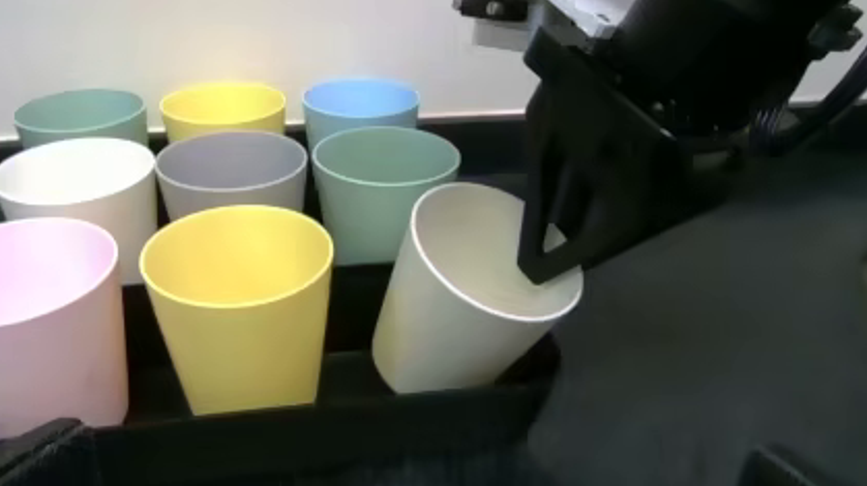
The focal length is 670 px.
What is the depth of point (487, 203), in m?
0.289
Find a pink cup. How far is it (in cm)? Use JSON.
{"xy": [7, 296], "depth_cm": 28.1}
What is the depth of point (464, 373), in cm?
27.3
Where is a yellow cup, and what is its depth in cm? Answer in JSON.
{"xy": [236, 261], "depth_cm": 28.9}
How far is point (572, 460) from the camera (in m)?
0.292
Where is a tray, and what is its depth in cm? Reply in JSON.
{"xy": [172, 449], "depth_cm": 26.3}
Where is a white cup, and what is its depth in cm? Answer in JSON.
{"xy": [466, 317], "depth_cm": 24.8}
